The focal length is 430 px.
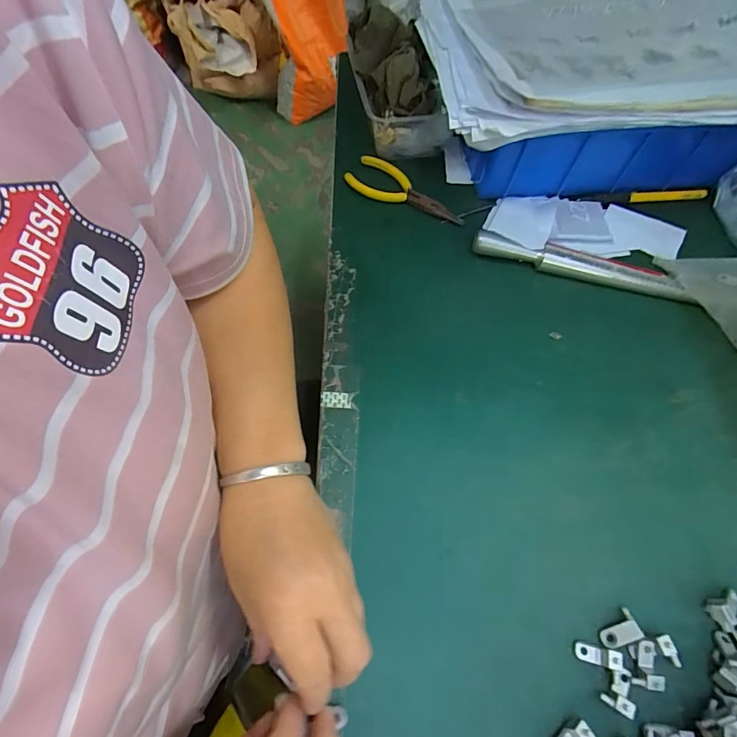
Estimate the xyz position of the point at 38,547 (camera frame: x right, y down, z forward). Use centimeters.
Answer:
(-12.6, 6.8, 15.7)

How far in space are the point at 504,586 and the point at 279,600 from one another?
15.6 cm

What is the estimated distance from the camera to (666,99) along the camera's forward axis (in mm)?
357

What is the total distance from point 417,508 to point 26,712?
8.79 inches

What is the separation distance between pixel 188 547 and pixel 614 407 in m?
0.317

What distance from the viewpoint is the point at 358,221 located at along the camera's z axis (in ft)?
1.394

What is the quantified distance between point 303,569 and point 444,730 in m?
0.131

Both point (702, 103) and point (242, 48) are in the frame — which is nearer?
point (702, 103)

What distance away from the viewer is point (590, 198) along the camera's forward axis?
0.436 metres

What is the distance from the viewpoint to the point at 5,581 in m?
0.147

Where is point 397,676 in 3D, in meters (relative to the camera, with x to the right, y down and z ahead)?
(0.016, 0.184, 0.263)

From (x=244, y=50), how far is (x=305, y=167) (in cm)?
61.6

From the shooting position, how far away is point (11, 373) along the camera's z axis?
0.424ft

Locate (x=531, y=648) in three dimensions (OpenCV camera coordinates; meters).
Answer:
(0.100, 0.173, 0.277)

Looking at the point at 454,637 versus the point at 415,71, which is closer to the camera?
the point at 454,637

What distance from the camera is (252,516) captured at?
23.4 cm

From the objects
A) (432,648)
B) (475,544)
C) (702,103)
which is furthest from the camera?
(702,103)

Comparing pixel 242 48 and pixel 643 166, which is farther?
pixel 242 48

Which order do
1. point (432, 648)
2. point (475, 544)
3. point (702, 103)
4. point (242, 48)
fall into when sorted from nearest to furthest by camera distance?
point (432, 648) < point (475, 544) < point (702, 103) < point (242, 48)

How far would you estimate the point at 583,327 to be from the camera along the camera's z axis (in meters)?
0.377

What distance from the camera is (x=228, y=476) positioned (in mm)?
247

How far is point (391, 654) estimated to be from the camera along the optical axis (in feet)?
0.879

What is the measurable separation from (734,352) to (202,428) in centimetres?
42.5
